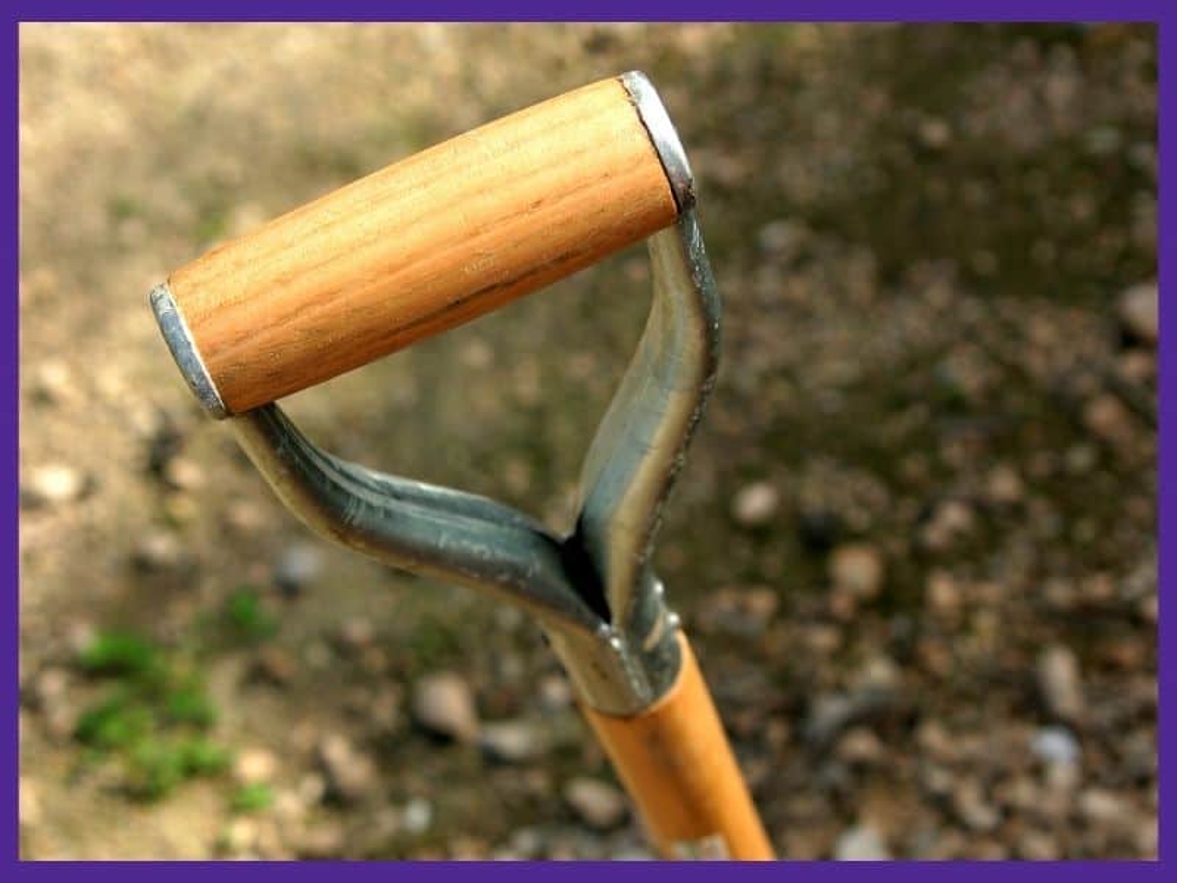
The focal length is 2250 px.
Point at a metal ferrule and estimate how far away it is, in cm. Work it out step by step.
Pixel: (509, 542)
Opposite edges: (359, 551), (712, 383)
Span in the image = sqrt((712 - 359)^2 + (551 - 383)^2) = 391 px
Actual span ≈ 9.3 cm
Depth = focal length * actual span / span in the image = 2250 * 9.3 / 391 = 53.5 cm
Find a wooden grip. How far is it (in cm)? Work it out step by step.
Pixel: (424, 243)
Opposite edges: (194, 345), (649, 146)
Span in the image = sqrt((649 - 194)^2 + (345 - 146)^2) = 497 px
Actual span ≈ 10.7 cm
Depth = focal length * actual span / span in the image = 2250 * 10.7 / 497 = 48.4 cm
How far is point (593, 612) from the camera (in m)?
0.553
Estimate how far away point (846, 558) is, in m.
0.799
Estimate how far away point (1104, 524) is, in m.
0.799
